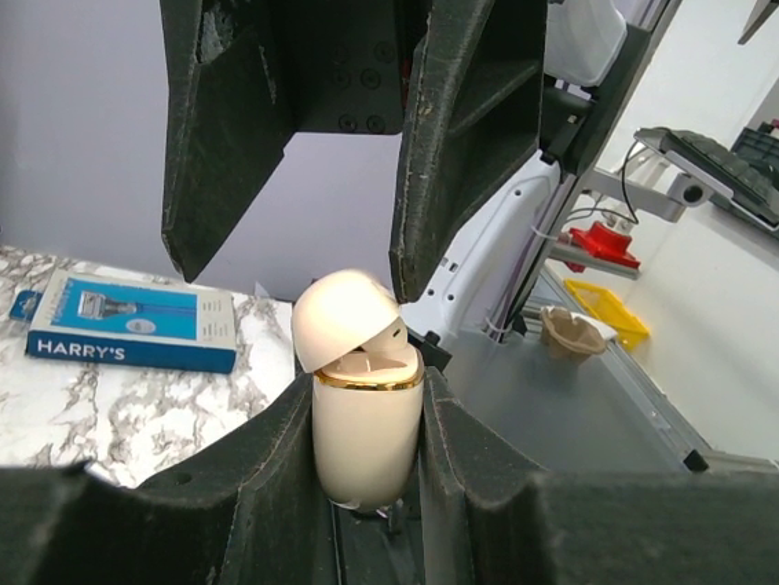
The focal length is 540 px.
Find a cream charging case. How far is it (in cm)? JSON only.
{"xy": [350, 329], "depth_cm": 11.7}
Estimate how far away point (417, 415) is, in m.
0.120
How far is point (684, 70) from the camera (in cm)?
258.0
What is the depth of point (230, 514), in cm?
6.0
